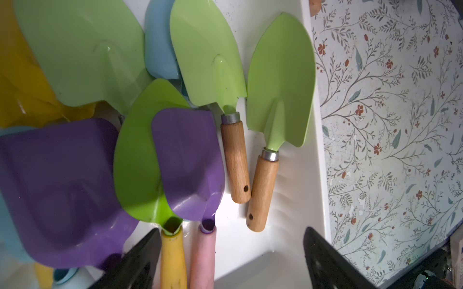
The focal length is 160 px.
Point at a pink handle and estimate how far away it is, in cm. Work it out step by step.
Position in the image: (203, 259)
Opposite edges: (192, 257), (214, 258)
Span in pixels = √((214 − 192)² + (258 − 257)²) = 22 px
Actual span ≈ 2.0 cm
Depth = focal length × actual span ÷ span in pixels = 160 × 2.0 ÷ 22 = 14.5 cm
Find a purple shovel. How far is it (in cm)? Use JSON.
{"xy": [184, 129], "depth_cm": 12.1}
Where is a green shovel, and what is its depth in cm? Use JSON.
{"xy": [282, 68], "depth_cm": 13.8}
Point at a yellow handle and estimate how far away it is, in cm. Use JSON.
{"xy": [172, 254], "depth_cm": 12.9}
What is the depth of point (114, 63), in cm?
11.6
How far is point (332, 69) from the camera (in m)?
0.217
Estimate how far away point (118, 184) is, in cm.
11.0
